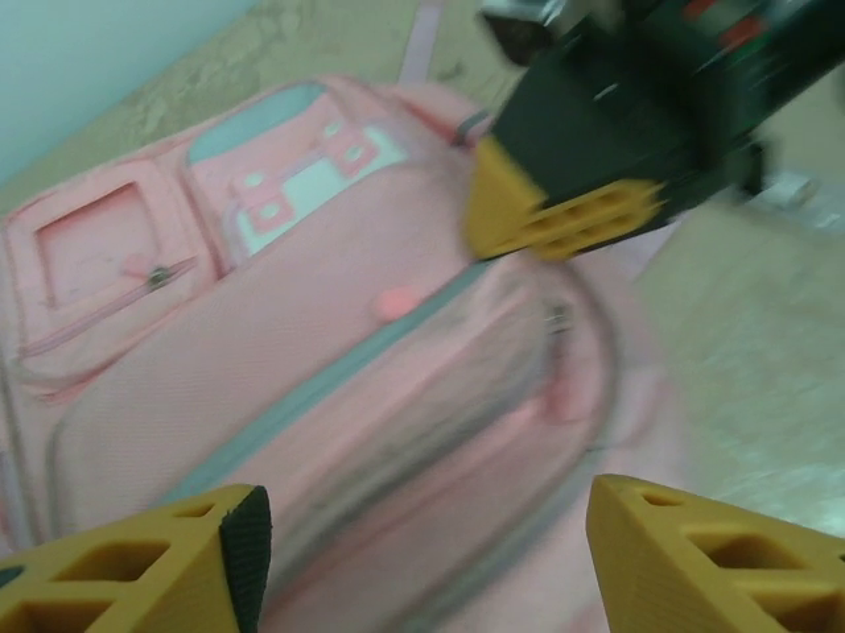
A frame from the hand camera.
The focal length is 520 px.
Question: In comparison to the bag near x=394, y=421, how is the pocket near x=107, y=253 placed relative to the camera: closer or farther?
Answer: farther

Question: In the frame, is the bag near x=394, y=421 to the right or to the left of the pocket near x=107, y=253?
Answer: right

Question: Is the bag near x=394, y=421 down or up from the pocket near x=107, y=253 as it appears in the image?
Answer: down

